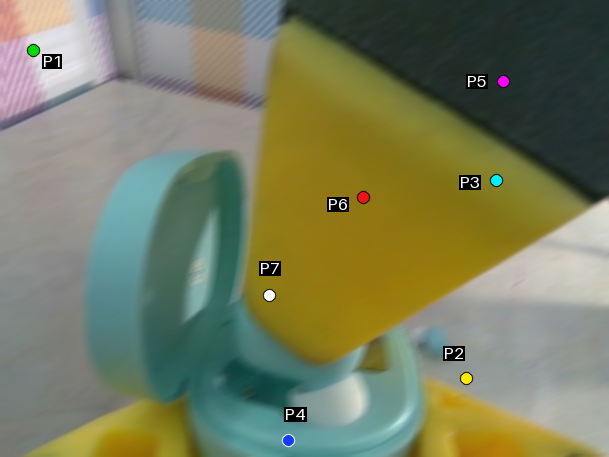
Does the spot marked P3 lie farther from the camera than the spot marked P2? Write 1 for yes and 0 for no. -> 0
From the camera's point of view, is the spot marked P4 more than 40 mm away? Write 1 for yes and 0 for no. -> 1
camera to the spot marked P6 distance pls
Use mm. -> ~45 mm
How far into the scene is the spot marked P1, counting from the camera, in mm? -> ~595 mm
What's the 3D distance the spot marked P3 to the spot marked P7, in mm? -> ~31 mm
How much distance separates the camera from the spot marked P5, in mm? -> ~38 mm
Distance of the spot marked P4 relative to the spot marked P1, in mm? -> ~698 mm
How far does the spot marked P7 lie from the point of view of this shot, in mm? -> ~58 mm
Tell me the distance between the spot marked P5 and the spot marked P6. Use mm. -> ~16 mm
